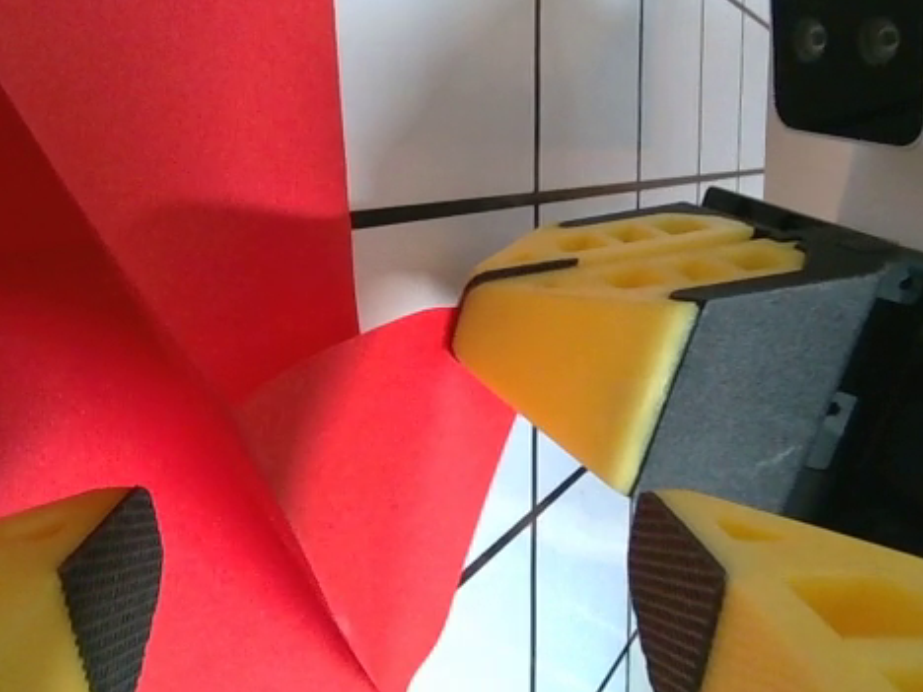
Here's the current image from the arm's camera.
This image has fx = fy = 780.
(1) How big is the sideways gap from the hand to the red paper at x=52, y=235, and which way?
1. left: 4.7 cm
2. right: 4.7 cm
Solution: 1. left: 4.7 cm
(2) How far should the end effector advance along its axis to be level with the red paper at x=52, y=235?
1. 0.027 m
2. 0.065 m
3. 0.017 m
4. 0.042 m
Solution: 1. 0.027 m
